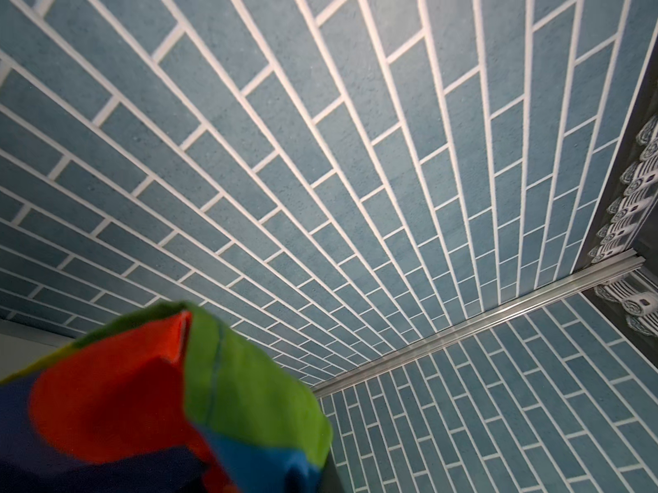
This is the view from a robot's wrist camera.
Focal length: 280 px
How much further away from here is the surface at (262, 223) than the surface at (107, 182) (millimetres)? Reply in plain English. Around 98 mm, I think.
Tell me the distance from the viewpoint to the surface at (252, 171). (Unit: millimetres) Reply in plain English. Somewhere near 321 mm.
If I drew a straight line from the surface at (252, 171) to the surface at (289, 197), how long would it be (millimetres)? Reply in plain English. They're about 59 mm apart.
